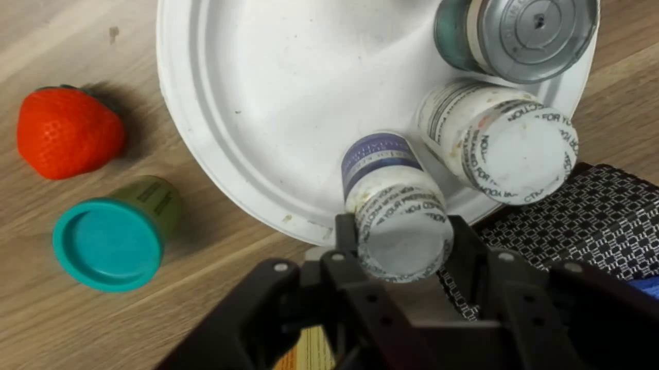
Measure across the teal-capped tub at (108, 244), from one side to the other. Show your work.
True span ≈ 5.0 cm
Opposite edges: (105, 197), (143, 286)
Span in the image = √((143 - 105)² + (286 - 197)²) = 97 px
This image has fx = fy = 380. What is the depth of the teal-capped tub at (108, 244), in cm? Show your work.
Depth = focal length × true span / span in the image = 380 × 5.0 / 97 = 19.6 cm
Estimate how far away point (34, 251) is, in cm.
24.7
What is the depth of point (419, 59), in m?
0.21
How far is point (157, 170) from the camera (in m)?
0.23
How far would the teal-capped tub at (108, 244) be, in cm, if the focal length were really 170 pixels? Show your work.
Depth = focal length × true span / span in the image = 170 × 5.0 / 97 = 8.8 cm
